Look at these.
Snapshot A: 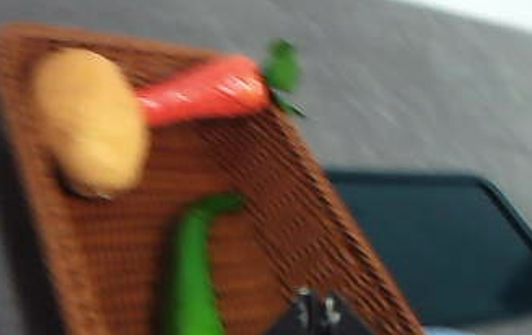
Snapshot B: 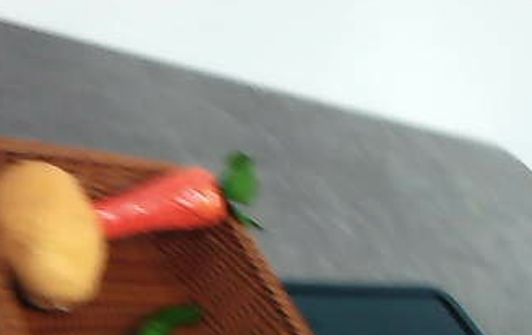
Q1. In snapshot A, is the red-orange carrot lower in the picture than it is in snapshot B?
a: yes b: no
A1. b

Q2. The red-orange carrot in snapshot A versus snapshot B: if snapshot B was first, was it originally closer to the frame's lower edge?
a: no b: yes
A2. b

